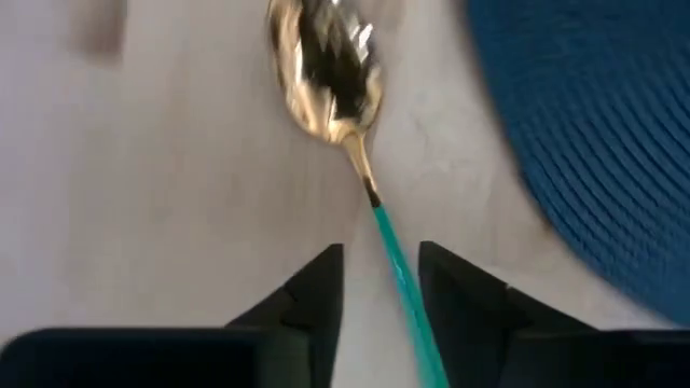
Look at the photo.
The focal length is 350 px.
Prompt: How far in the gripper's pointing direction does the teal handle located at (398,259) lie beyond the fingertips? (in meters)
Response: 0.021 m.

